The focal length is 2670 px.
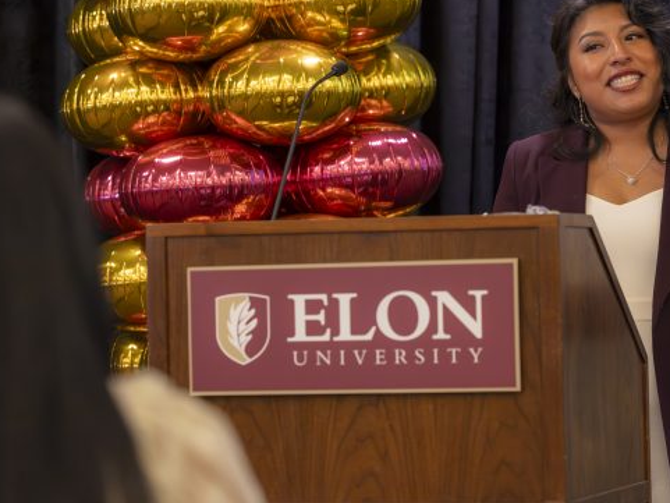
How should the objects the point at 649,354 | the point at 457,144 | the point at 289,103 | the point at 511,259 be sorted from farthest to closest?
1. the point at 457,144
2. the point at 289,103
3. the point at 649,354
4. the point at 511,259

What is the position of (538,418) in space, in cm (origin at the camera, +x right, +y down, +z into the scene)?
(29, 24, 377)

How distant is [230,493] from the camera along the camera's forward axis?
162cm

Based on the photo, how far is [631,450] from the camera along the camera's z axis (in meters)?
4.36

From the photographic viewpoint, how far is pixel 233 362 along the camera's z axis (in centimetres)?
396

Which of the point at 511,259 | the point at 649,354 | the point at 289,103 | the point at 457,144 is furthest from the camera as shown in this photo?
the point at 457,144

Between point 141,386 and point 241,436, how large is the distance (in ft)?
7.39

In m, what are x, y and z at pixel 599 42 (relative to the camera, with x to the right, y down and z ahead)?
(0.57, -0.45, 5.77)

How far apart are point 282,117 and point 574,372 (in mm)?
2717

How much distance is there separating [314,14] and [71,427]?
5.32 m

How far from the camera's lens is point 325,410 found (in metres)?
3.90

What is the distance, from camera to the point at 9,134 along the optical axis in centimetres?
146

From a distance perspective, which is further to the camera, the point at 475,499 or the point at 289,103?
the point at 289,103

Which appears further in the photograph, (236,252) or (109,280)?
(109,280)

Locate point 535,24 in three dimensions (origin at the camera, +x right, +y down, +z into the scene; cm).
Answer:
(61, -69, 806)

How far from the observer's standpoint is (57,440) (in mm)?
1439

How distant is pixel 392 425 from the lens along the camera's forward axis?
385 cm

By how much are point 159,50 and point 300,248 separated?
2.83 meters

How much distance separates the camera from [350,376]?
387 cm

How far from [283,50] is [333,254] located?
269cm

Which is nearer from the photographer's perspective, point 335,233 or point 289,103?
point 335,233

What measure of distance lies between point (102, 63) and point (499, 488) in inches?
134

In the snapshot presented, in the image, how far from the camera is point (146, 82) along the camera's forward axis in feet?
22.3
